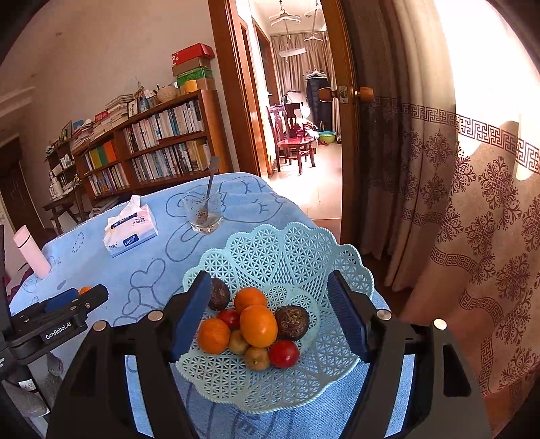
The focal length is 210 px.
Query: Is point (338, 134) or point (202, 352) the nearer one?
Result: Point (202, 352) is the nearer one.
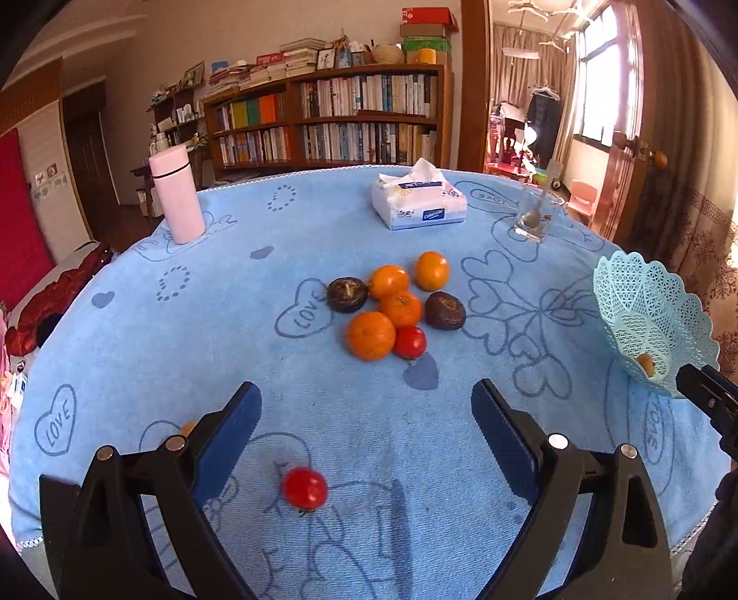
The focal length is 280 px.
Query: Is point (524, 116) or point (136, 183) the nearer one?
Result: Point (136, 183) is the nearer one.
